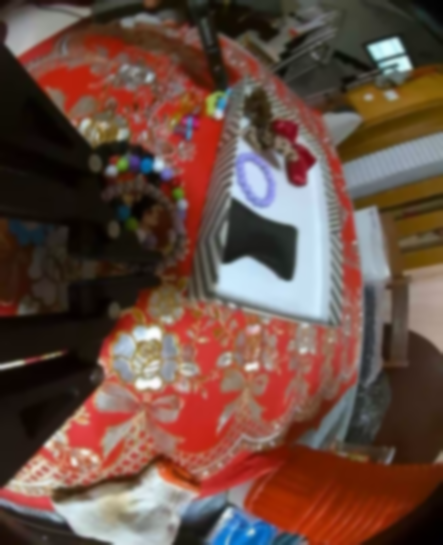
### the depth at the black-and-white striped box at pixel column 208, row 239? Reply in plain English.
Roughly 14.8 cm.

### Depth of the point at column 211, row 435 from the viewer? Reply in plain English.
Close to 15.2 cm.

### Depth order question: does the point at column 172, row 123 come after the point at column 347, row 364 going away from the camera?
no

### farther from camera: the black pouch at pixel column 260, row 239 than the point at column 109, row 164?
yes

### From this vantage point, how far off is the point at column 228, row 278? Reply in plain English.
18.2 cm.

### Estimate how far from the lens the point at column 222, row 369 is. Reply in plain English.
Depth: 16.9 cm.

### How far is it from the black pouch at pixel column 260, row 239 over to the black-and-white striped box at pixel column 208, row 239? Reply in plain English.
Roughly 4.2 cm in a straight line.

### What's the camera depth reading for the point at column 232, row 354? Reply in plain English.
Around 17.7 cm.

